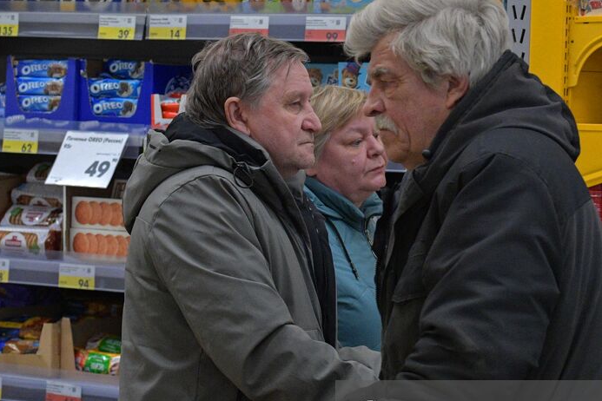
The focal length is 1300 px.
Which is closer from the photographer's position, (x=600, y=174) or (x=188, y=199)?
(x=188, y=199)

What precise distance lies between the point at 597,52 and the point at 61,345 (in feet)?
6.50

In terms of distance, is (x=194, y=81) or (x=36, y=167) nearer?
(x=194, y=81)

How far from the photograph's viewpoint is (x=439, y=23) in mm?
1819

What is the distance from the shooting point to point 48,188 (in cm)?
449

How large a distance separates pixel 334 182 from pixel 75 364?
1702mm

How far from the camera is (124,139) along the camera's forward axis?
406 centimetres

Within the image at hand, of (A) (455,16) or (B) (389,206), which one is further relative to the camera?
(B) (389,206)

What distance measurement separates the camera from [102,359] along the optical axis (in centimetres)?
422

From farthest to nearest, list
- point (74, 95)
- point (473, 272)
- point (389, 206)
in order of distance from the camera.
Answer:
point (74, 95) > point (389, 206) > point (473, 272)

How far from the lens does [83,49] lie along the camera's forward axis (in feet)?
16.3

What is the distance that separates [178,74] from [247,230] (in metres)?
2.08

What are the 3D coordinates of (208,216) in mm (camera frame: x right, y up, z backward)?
(-159, -27, -2235)

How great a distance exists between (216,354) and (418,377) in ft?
2.05

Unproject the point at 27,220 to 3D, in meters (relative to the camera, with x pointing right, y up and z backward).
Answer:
(-0.93, -0.07, -4.44)

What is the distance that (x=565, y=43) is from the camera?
3335 mm

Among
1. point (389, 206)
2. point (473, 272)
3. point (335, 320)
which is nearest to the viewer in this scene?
point (473, 272)

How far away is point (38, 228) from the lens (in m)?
4.37

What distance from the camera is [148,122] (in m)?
4.20

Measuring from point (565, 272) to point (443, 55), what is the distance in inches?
13.7

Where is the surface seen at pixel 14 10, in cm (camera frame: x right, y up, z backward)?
(-93, 62, -422)

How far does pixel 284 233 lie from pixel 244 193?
127 millimetres

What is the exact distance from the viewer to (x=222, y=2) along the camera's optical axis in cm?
396
